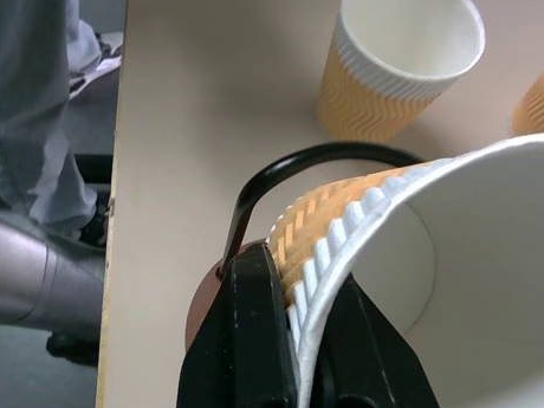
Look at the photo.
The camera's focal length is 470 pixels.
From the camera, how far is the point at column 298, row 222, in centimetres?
9.9
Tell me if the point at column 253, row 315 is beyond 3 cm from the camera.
yep
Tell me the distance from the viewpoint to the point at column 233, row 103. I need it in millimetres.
296
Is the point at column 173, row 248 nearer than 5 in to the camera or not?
nope
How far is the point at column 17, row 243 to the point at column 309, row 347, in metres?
0.396
